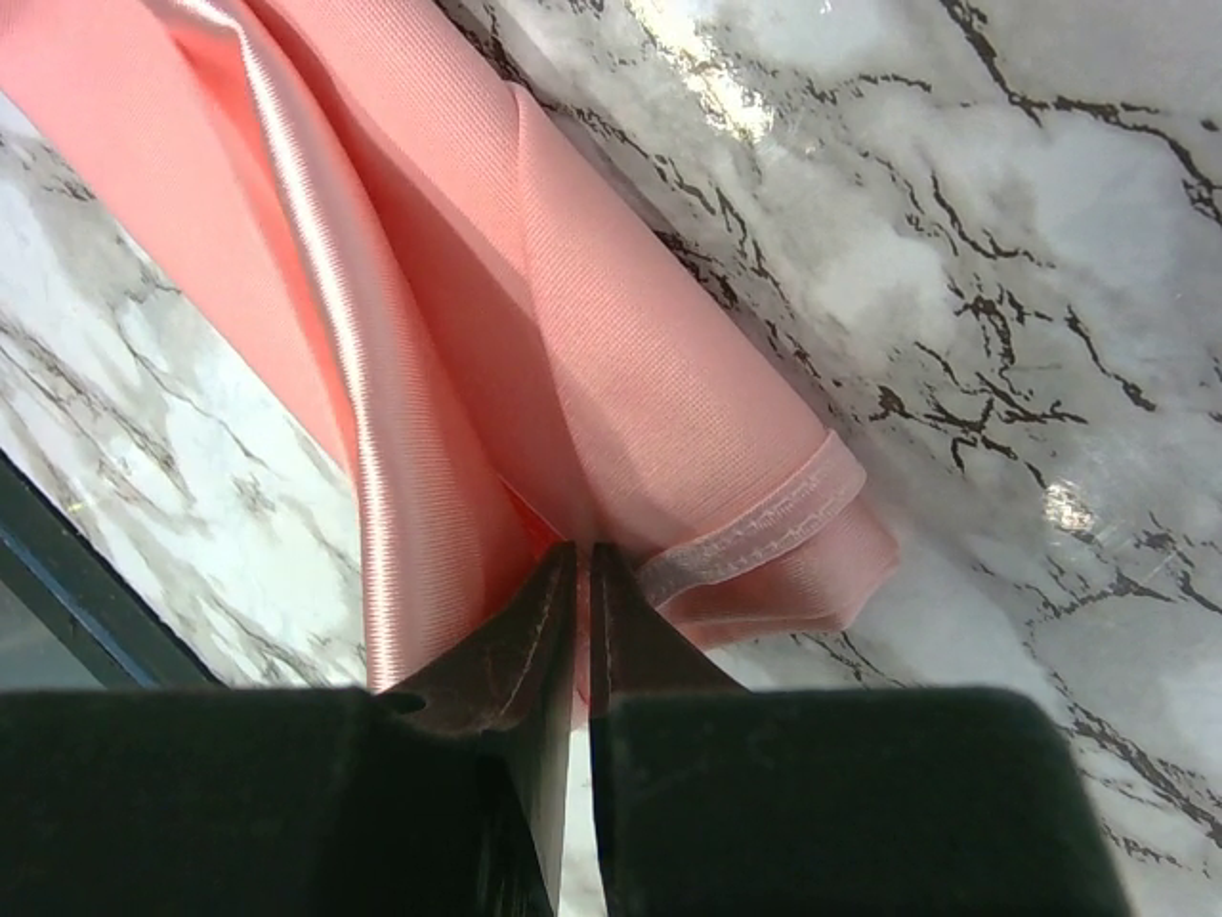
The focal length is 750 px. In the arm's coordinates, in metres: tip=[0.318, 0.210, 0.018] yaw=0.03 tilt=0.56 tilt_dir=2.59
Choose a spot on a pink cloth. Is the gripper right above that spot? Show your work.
Pink cloth: pixel (367, 205)
Where the gripper would land: (601, 542)
Gap right in the picture: about -0.030 m
Gap up in the picture: about 0.068 m
Picture right, in the arm's axes = (cos(yaw), sin(yaw)) = (cos(0.03), sin(0.03)) = (1.000, 0.030)
Picture up, in the arm's axes = (-sin(yaw), cos(yaw)) = (-0.030, 1.000)
Move = gap right * picture right + gap up * picture up = -0.030 * (1.000, 0.030) + 0.068 * (-0.030, 1.000) = (-0.032, 0.067) m
New position = tip + move = (0.318, 0.210) + (-0.032, 0.067) = (0.286, 0.277) m
Length of the move = sqrt((-0.032)^2 + 0.067^2) = 0.074 m
Lined up (within 0.02 m)? 0.074 >= 0.02, so no
